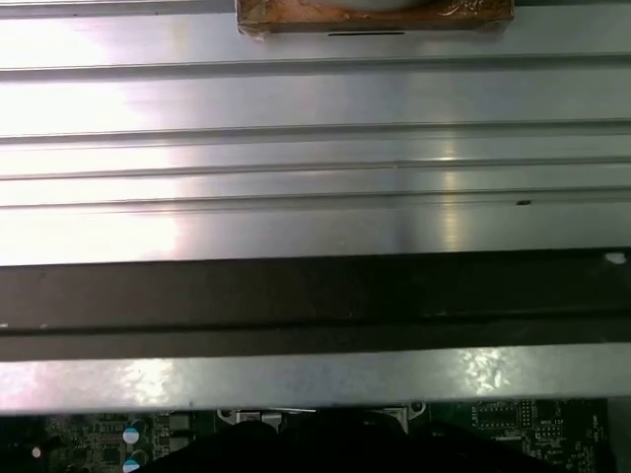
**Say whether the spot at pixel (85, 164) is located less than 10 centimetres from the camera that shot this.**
no

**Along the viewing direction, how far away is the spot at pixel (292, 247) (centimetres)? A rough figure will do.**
approximately 23 centimetres

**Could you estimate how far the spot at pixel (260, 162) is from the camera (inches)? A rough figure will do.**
approximately 9 inches

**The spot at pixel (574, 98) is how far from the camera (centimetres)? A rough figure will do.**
approximately 23 centimetres

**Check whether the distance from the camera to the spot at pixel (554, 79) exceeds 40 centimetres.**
no

